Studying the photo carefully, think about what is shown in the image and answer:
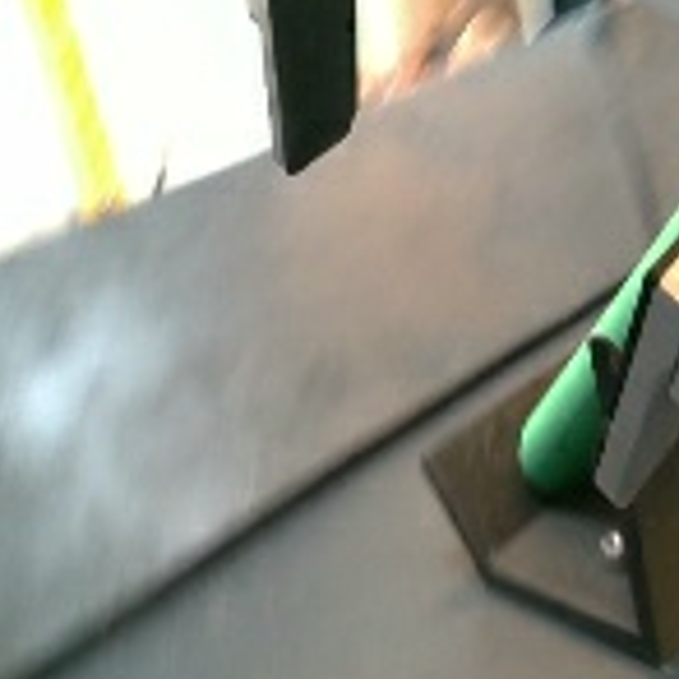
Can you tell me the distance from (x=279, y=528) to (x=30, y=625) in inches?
4.79

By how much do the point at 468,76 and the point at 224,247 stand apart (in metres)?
0.247

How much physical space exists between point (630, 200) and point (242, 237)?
0.296 metres

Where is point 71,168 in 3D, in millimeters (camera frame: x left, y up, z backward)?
(185, 88, -531)

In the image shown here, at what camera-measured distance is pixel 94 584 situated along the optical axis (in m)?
0.352

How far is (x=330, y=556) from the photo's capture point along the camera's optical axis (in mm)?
335

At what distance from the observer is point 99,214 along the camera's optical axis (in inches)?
18.80

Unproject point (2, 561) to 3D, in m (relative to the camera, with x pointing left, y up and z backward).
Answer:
(0.160, -0.080, -0.354)

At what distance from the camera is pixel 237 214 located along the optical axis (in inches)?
19.29

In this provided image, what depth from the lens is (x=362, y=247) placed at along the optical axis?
48.6 centimetres

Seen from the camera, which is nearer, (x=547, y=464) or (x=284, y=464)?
(x=547, y=464)

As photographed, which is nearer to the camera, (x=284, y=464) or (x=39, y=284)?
(x=284, y=464)

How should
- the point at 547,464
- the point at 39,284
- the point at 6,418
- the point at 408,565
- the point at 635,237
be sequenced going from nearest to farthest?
the point at 547,464 → the point at 408,565 → the point at 6,418 → the point at 39,284 → the point at 635,237

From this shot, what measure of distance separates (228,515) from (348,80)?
0.832 ft

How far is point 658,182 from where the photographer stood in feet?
1.764

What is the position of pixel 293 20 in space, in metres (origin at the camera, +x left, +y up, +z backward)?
(0.008, 0.045, -0.141)

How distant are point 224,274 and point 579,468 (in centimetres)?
26.3

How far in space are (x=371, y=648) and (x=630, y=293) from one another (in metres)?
0.130

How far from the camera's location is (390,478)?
0.384 m

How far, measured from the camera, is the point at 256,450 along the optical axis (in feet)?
1.305

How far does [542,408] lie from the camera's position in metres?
0.269

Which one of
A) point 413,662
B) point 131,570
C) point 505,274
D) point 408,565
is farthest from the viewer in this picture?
point 505,274

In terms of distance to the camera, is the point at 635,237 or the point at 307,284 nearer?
the point at 307,284
